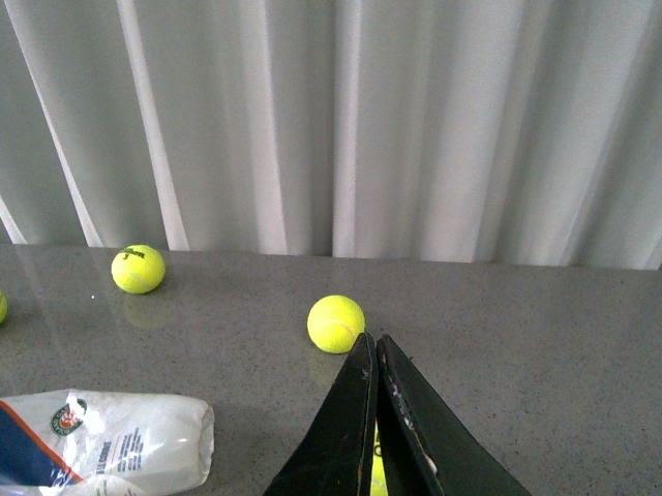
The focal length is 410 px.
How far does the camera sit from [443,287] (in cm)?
62.1

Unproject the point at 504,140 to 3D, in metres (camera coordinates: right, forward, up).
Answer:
(0.253, 0.599, 0.165)

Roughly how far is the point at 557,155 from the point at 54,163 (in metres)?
0.784

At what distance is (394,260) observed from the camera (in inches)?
27.21

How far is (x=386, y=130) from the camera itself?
58.9 centimetres

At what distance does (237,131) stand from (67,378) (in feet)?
1.302

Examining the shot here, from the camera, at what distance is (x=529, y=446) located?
1.271ft

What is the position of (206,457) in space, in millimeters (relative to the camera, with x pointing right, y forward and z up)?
(-113, 369, -185)

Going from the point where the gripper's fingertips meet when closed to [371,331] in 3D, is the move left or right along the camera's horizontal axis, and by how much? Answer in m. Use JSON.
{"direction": "right", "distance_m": 0.044}

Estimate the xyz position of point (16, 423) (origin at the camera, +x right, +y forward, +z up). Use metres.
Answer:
(-0.254, 0.328, -0.137)

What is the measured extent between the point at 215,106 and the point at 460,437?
625 mm

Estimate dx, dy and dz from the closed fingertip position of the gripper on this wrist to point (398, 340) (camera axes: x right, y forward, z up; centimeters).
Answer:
(7.7, 41.8, -8.8)

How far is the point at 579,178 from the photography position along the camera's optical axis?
59.9 centimetres

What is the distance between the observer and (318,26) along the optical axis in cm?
54.2

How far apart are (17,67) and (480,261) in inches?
30.39

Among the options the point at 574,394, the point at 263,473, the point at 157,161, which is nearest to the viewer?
the point at 263,473

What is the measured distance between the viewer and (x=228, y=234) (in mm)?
727

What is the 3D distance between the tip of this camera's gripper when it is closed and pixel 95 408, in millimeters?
345

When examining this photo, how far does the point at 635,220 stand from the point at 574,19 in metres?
0.328

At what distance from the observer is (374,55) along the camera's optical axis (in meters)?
0.525

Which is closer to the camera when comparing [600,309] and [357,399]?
[357,399]

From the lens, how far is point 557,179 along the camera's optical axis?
61.8 cm

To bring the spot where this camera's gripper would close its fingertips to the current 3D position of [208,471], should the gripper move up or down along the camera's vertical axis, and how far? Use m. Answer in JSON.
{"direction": "down", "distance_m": 0.171}

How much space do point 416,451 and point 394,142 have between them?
0.577m

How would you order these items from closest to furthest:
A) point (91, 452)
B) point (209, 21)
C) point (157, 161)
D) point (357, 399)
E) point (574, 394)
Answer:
point (357, 399) < point (91, 452) < point (574, 394) < point (209, 21) < point (157, 161)

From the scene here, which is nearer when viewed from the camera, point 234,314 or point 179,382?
point 179,382

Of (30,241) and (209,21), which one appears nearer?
(209,21)
